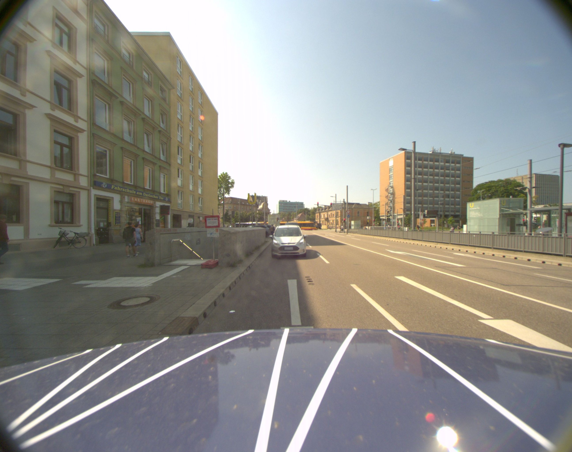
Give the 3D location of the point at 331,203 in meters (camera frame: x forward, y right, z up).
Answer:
(41.24, 9.03, 5.05)

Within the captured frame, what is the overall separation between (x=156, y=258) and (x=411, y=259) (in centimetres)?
1062

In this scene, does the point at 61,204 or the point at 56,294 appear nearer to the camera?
the point at 56,294

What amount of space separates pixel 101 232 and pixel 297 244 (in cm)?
1462

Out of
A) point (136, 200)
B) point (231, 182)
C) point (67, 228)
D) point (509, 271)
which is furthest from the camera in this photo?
point (231, 182)

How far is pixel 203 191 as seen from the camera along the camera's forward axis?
1231 inches

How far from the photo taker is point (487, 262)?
8.83 metres

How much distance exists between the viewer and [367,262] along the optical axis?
8.53 m

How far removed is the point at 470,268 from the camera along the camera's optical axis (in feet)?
24.3

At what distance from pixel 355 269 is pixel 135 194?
19.0m

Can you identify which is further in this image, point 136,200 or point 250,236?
point 136,200

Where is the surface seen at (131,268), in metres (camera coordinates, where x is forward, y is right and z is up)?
(7.76, -6.00, -1.57)

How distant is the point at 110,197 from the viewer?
49.1 ft

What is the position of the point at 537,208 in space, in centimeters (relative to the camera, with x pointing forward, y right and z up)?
(1627, 2028, 159)

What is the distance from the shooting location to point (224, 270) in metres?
6.97

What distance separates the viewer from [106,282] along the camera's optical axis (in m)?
5.72

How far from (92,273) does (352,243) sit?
1610cm

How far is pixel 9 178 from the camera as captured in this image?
942 cm

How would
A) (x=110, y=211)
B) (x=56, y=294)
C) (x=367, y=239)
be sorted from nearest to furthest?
(x=56, y=294) < (x=110, y=211) < (x=367, y=239)

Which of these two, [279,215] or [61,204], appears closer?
[61,204]

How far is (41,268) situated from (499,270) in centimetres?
1660

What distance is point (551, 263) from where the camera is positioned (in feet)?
27.1

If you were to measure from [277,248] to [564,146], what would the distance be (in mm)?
12755
